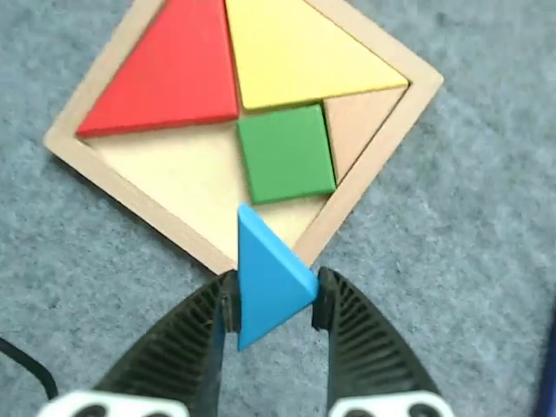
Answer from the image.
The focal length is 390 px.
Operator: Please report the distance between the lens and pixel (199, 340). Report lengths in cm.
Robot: 9.2 cm
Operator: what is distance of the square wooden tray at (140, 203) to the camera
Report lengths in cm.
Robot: 16.3 cm
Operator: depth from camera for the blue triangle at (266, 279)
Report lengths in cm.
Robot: 11.2 cm
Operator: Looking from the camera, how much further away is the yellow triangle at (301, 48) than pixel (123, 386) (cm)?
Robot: 8.0 cm
